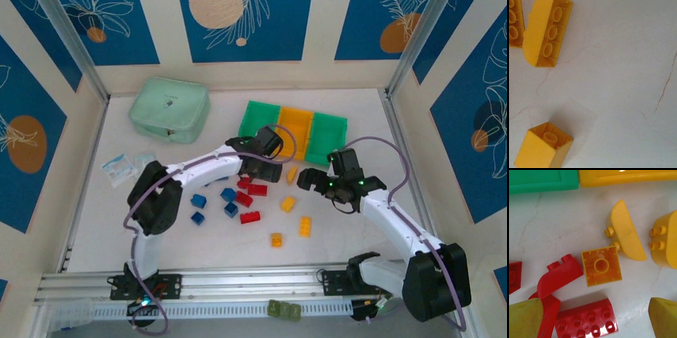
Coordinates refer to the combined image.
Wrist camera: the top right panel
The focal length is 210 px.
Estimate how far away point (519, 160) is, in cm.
18.1
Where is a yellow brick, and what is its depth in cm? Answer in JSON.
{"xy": [543, 152], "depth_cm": 17.1}
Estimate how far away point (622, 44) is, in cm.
17.3
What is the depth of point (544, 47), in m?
0.178
